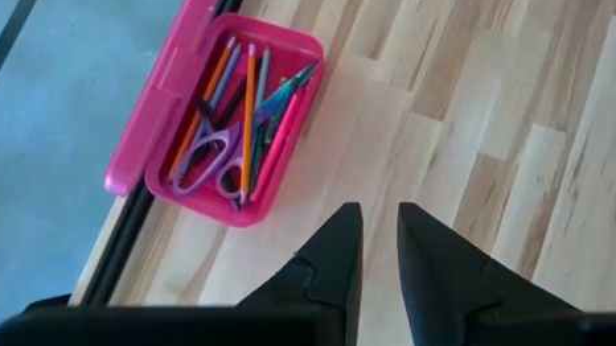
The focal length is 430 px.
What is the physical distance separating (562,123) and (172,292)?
0.45 m

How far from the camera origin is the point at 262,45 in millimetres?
494

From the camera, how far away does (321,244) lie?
82mm

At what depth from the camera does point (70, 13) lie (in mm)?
1614

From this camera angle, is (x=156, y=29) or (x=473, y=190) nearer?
(x=473, y=190)

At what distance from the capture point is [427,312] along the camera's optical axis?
8.0 cm

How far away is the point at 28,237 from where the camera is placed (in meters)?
1.49

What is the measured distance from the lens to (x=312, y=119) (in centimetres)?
48.1

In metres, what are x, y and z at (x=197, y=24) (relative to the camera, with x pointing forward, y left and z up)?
(0.358, 0.091, 0.124)

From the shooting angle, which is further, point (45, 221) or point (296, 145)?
point (45, 221)

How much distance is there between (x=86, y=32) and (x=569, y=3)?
5.281 feet

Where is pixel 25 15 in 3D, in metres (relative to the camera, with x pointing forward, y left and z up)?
(1.654, 1.050, 0.592)

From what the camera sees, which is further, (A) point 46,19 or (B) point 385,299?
(A) point 46,19

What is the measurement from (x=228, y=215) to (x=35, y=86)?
1473 mm

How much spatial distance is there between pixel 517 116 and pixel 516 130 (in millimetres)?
15

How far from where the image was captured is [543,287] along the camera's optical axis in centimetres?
40.4

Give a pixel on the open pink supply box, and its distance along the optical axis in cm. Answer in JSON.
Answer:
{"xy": [177, 83], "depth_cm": 34.8}

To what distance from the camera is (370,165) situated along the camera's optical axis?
0.46 m
